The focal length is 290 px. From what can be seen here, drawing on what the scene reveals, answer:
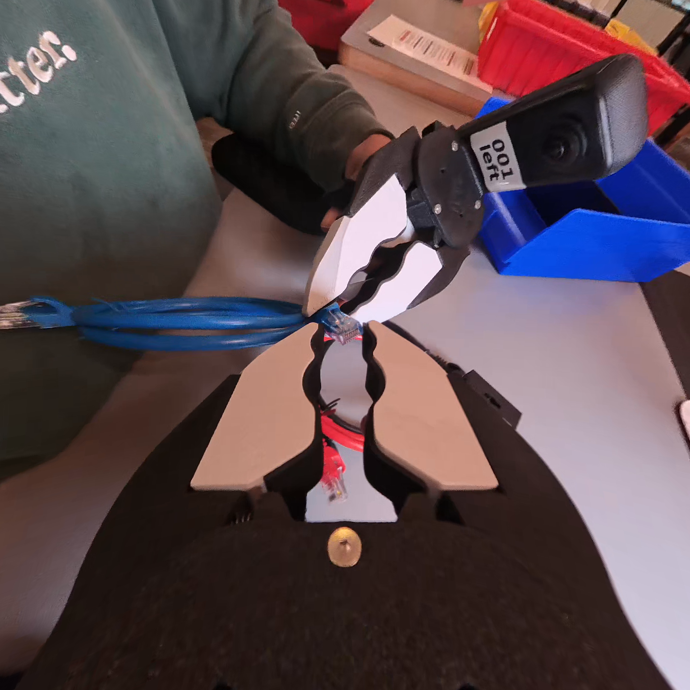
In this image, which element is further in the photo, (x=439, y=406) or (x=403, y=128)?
(x=403, y=128)

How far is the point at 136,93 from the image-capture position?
0.184 m

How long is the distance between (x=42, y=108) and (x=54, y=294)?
0.089 m

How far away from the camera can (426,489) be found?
0.064 meters

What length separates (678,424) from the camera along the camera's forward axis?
0.999 ft

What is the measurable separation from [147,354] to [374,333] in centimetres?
18.7

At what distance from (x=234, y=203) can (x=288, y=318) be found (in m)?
0.233

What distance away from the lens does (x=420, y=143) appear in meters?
0.165

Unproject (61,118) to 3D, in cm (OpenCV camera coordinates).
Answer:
(-14.5, -11.6, 14.8)

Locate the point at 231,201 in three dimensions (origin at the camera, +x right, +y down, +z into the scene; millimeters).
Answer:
(-122, -154, 312)

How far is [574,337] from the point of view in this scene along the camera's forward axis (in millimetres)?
334

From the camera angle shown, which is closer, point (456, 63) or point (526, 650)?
point (526, 650)

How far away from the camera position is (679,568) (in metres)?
0.229

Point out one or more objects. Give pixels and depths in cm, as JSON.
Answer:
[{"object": "blue bin", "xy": [582, 231], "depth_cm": 29.0}, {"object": "plug", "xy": [343, 328], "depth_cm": 14.3}, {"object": "red bin", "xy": [560, 52], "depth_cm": 55.0}]

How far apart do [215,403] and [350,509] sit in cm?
15.3

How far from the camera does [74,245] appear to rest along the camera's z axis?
16.3cm

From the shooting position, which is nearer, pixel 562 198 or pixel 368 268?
pixel 368 268

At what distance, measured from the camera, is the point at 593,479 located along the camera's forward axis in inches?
9.86
